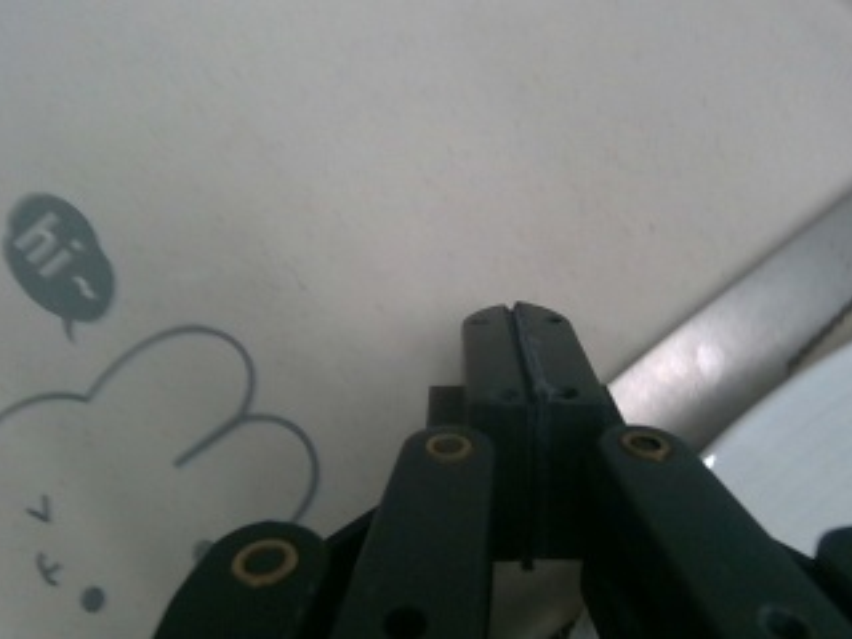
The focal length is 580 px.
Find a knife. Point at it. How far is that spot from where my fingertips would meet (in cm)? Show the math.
Where the fingertips would meet: at (502, 352), depth ~ 11.2 cm
Knife: at (738, 347), depth ~ 11.7 cm
Forward = object depth - fingertip depth = 11.7 - 11.2 = 0.5 cm
Right of the fingertips ~ 4.8 cm
Down from the fingertips ~ -0.1 cm
Distance = sqrt(forward**2 + right**2 + down**2) = sqrt(0.5**2 + 4.8**2 + (-0.1)**2) = 4.8 cm
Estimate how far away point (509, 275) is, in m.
0.12
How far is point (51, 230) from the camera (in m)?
0.12
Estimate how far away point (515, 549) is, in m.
0.08
